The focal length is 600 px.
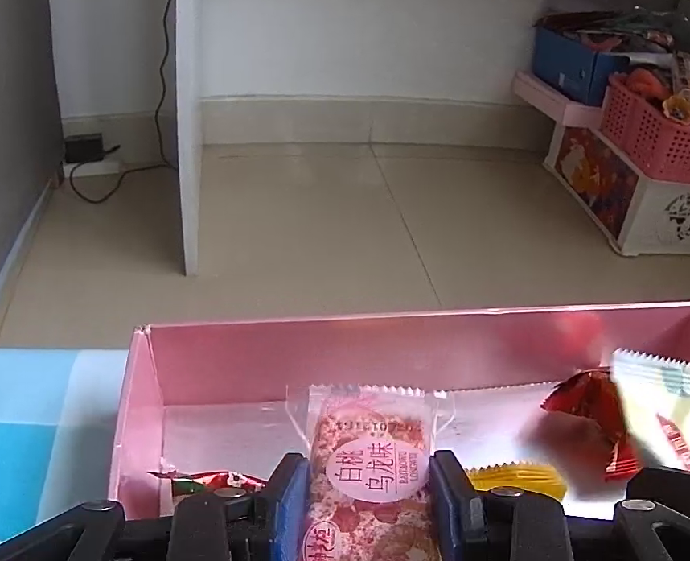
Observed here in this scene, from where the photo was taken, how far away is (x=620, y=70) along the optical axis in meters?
0.90

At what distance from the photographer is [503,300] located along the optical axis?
2.712 feet

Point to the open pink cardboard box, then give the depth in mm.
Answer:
(227, 360), 223 mm

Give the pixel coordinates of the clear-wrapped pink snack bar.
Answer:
[368, 488]

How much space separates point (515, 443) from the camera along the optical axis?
232 mm

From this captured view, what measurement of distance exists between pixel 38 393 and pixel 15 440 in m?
0.03

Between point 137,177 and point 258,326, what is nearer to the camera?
point 258,326

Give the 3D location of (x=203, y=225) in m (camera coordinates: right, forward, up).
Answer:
(-0.216, 0.896, 0.084)

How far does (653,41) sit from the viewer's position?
34.64 inches

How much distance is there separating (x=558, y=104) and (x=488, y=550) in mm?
1024

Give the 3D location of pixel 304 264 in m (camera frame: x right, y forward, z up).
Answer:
(-0.057, 0.843, 0.023)

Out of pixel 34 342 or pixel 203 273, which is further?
pixel 203 273

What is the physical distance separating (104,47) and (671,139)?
91.5 centimetres

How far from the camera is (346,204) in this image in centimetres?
97.8

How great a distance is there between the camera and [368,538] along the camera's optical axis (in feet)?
0.40

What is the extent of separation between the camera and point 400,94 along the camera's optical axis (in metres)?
1.13

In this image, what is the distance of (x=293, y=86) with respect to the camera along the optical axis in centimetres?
108.3

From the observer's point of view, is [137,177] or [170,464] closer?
[170,464]

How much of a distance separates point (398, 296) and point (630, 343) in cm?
56.1
